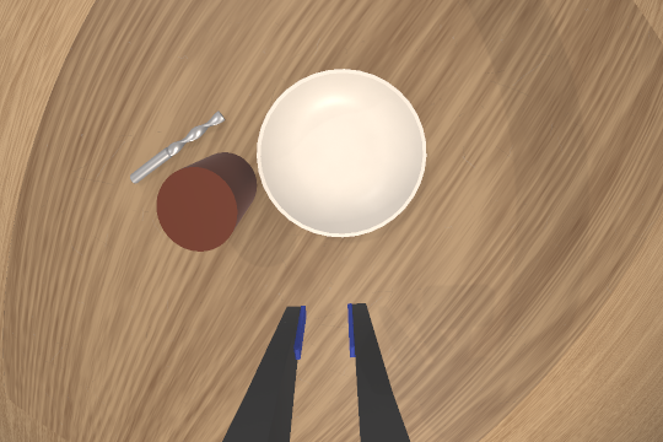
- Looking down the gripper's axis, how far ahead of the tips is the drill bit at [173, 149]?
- 152 millimeters.
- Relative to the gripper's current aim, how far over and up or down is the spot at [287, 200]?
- 36 millimeters to the left, 8 millimeters up.
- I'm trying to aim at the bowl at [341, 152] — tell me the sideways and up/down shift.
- 8 millimeters to the right, 44 millimeters up.
